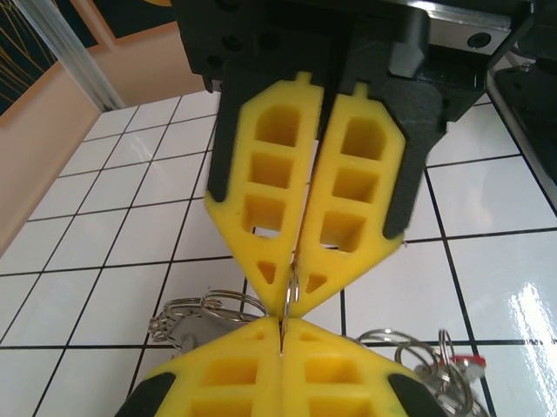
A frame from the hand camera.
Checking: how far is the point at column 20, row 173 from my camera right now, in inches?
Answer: Roughly 23.4 in.
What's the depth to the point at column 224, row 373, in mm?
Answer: Roughly 73 mm.
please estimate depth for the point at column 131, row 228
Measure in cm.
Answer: Roughly 46.7 cm.
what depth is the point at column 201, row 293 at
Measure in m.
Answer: Roughly 0.368 m.
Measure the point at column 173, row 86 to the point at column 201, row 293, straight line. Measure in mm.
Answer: Roughly 554 mm.
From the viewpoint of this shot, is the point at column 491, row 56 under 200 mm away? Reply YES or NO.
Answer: YES.
